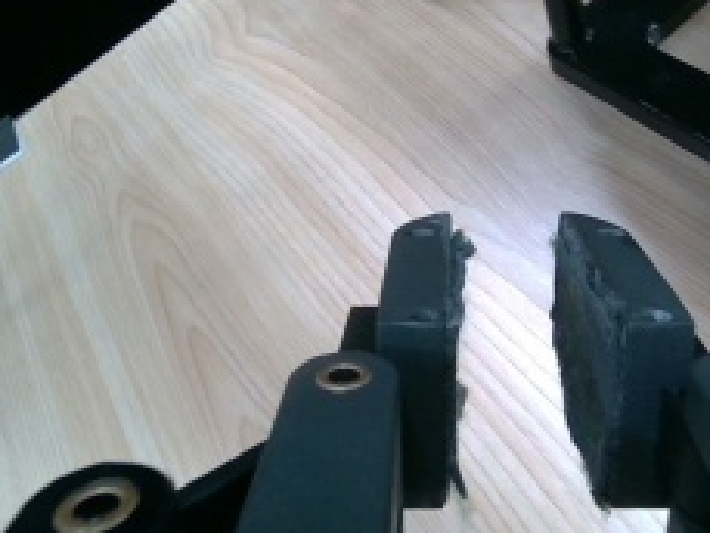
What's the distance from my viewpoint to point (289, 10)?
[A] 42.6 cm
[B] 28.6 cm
[A]
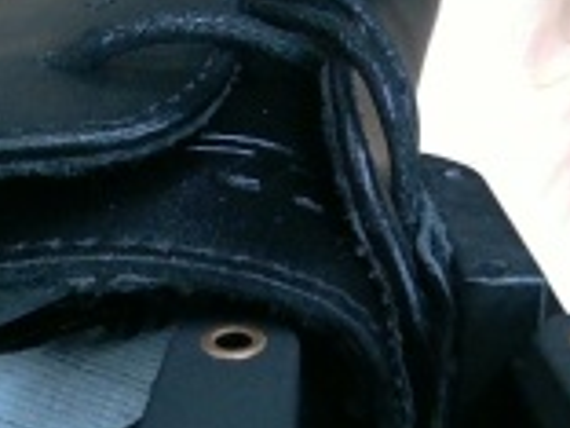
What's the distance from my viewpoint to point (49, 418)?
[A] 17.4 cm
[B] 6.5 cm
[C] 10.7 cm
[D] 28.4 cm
[A]
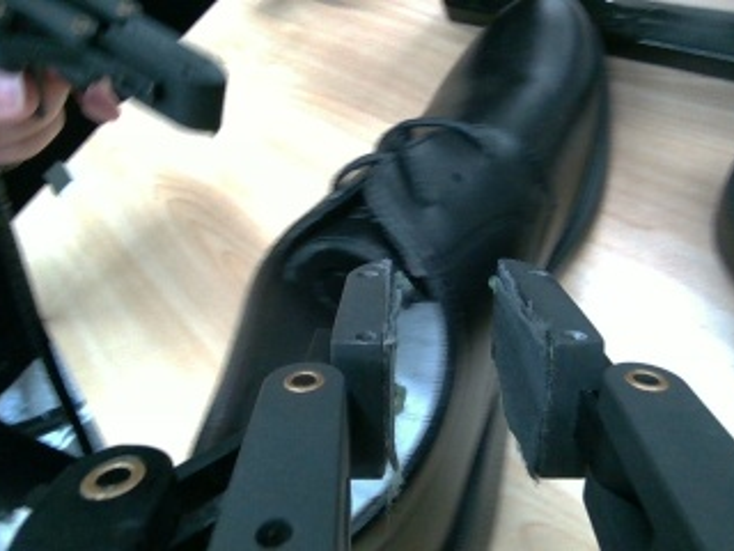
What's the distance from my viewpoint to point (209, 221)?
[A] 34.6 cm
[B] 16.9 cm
[A]
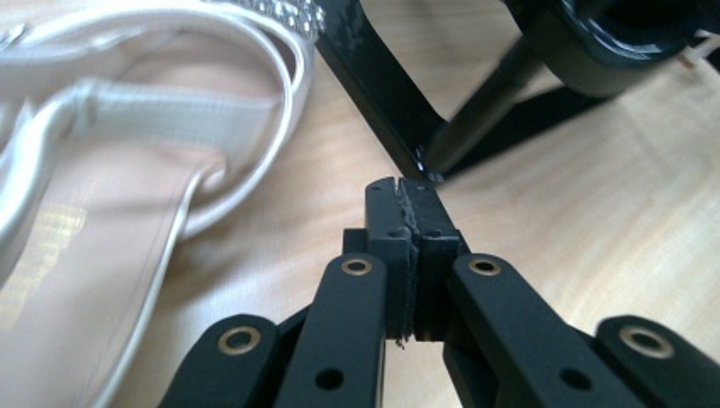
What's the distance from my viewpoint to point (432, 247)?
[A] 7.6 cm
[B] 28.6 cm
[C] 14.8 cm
[A]
